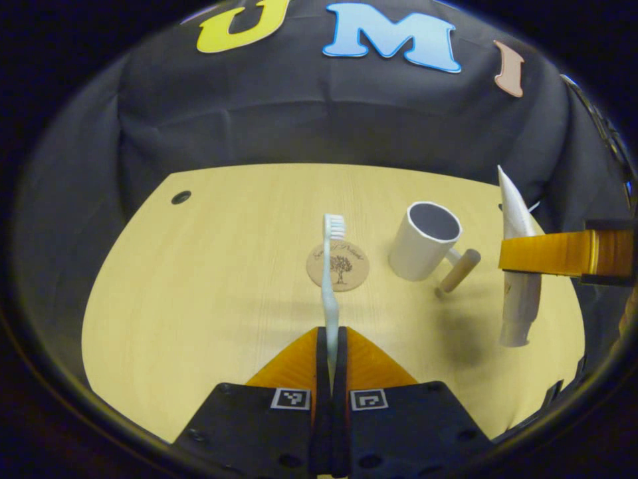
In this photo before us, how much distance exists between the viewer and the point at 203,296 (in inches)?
11.34

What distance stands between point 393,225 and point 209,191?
1.558 ft

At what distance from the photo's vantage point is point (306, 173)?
1.825ft

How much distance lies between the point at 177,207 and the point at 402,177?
63.7 cm

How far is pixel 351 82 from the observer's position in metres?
0.498

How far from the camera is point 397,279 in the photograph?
0.319m

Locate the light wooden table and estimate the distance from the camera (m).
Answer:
[205,299], 0.284 m

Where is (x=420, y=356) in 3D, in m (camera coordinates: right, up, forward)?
(0.138, -0.185, 0.227)

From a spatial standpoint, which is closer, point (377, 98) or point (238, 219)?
point (238, 219)

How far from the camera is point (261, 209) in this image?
43.9cm

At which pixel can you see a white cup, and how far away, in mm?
[423, 243], 255 mm

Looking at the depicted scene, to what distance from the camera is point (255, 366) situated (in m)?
0.218

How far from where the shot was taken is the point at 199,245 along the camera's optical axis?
0.365m

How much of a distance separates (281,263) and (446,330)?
0.956 ft

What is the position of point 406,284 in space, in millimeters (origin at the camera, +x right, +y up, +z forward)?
(140, -82, 311)

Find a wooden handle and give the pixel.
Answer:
(458,271)

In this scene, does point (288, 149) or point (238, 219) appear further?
point (288, 149)

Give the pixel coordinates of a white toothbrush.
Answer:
(328, 292)

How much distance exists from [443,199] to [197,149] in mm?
948

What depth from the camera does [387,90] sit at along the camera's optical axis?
1.630ft

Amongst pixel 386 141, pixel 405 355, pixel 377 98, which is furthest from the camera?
pixel 386 141

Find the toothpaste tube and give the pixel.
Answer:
(520, 292)

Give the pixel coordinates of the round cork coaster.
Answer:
(353, 267)
